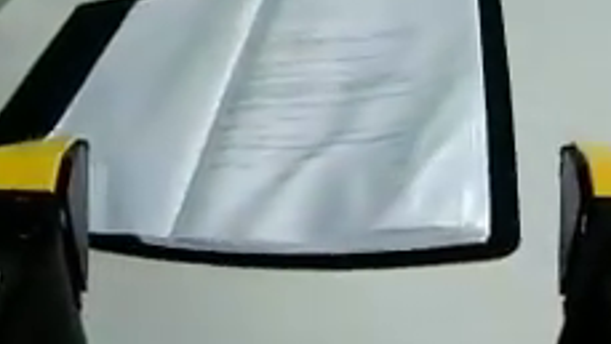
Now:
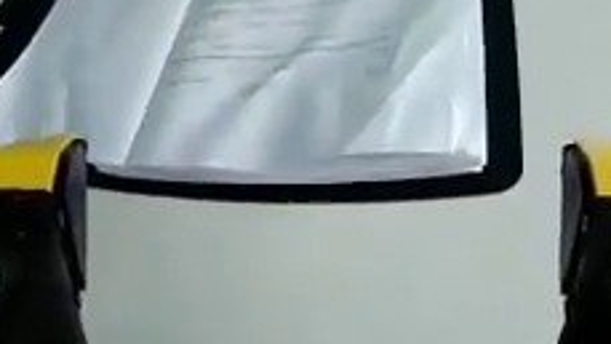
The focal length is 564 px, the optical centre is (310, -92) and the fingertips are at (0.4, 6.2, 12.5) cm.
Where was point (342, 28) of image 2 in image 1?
[366, 123]
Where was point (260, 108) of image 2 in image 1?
[296, 191]
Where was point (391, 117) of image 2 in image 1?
[412, 198]
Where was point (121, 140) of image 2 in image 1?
[164, 214]
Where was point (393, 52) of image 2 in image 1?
[412, 144]
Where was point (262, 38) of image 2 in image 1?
[294, 131]
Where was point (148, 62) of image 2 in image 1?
[185, 148]
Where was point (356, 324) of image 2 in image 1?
out of view
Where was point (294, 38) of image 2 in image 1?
[323, 132]
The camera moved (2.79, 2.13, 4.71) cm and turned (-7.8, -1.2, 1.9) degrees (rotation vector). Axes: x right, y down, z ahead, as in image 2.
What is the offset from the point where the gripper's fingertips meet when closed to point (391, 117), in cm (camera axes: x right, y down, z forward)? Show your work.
Match in image 1: (412, 198)
Lens distortion: too large to triangulate
Depth by eye ~ 22.5 cm
Right of the camera ~ 3.4 cm
Down from the camera ~ 8.8 cm
Offset = (right, down, depth) - fingertips = (3.4, 8.8, 22.5) - (0.4, 6.2, 12.5) = (3.0, 2.6, 10.0) cm
Would the fingertips close on that exact spot? no
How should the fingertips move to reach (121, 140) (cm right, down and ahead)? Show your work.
Match in image 1: (164, 214)
Lens distortion: significant, but it mostly cancels in the depth
Without the rotation = (164, 214) rotated by (7.8, 1.2, -1.9) degrees = (193, 124)
Parallax in x = 193 - 121 = 72 px
Pixels from centre = 193 - 310 = -117 px
Depth = (focal length * move right - pixels from centre * move ahead) / parallax = (564 * 2.79 - (-117) * 4.71) / 72 = (1573.56 - (-551.07)) / 72 = 2124.63 / 72 = 29.5 cm
Right of the camera ~ -11.0 cm
Down from the camera ~ 13.4 cm
Offset = (right, down, depth) - fingertips = (-11.0, 13.4, 29.5) - (0.4, 6.2, 12.5) = (-11.4, 7.2, 17.0) cm
Would the fingertips close on that exact spot? no
